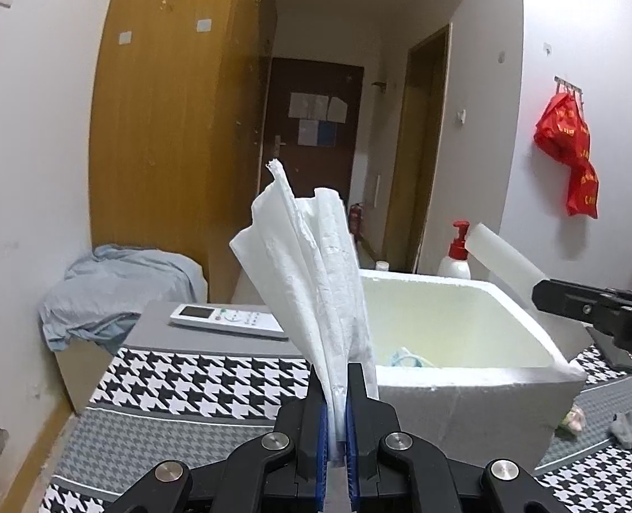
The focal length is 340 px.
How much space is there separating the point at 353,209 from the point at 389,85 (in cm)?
147.0

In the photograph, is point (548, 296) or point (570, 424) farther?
point (570, 424)

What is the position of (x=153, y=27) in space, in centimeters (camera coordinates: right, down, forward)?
(-69.3, -98.0, 109.6)

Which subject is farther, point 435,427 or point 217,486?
point 435,427

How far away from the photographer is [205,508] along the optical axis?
0.059 m

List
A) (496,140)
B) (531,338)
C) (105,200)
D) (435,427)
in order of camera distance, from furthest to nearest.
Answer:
(496,140)
(105,200)
(531,338)
(435,427)

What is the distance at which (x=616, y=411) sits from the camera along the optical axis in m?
0.321

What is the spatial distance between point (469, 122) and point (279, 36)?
9.031 feet

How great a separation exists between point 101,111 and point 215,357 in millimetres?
1341

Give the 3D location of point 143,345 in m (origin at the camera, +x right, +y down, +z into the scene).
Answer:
(-0.246, 0.121, 0.432)

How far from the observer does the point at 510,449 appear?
0.174 metres

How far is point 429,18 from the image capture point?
2.112 metres

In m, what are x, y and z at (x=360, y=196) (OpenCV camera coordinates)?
(0.514, -0.710, 3.997)

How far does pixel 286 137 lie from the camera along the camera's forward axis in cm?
371.7

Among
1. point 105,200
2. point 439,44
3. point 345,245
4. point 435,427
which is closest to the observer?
point 345,245

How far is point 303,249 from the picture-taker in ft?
0.385

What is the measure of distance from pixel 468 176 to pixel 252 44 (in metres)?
1.587

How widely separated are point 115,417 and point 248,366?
0.184m

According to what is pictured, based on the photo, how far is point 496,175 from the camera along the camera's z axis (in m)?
1.434

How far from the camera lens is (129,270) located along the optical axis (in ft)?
4.026

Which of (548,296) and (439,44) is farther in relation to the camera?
(439,44)

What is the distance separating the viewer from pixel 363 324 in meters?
0.128

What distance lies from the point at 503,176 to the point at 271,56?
3.104m
